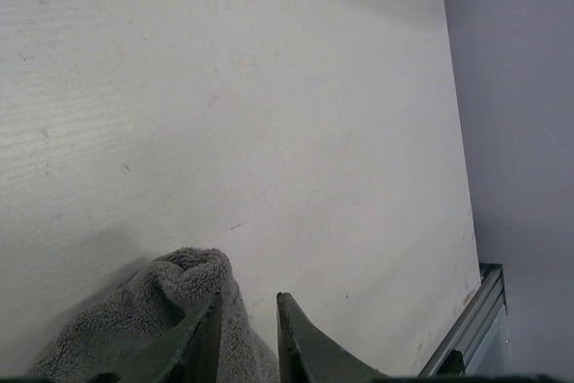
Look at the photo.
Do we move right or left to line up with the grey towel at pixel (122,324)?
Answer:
left
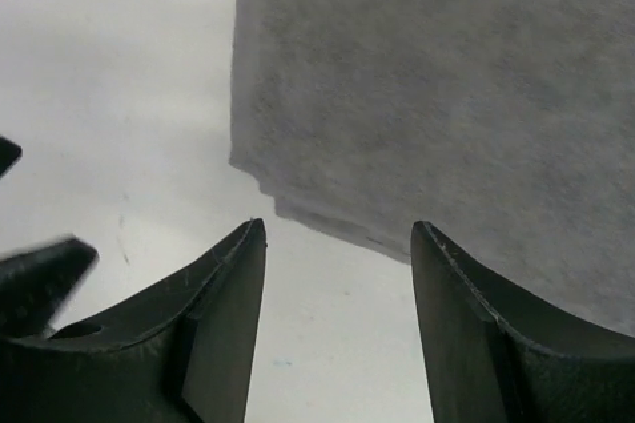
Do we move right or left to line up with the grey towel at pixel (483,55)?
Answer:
right
